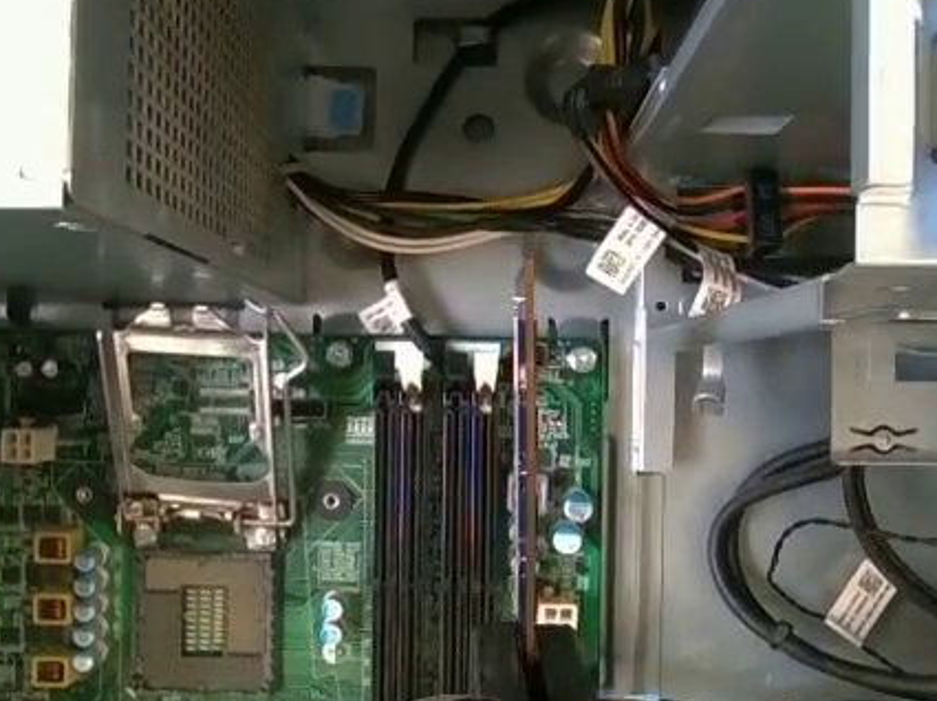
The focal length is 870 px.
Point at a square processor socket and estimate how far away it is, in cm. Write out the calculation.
Location: (203, 605)
Edges: (137, 622), (272, 622)
Size in the image = 272 - 137 = 135 px
Real size ≈ 4.0 cm
Depth = focal length · real size / size in the image = 870 · 4.0 / 135 = 25.8 cm
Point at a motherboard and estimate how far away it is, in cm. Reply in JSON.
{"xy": [47, 642], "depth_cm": 26.1}
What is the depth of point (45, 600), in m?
0.257
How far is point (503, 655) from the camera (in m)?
0.143
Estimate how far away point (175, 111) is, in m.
0.159
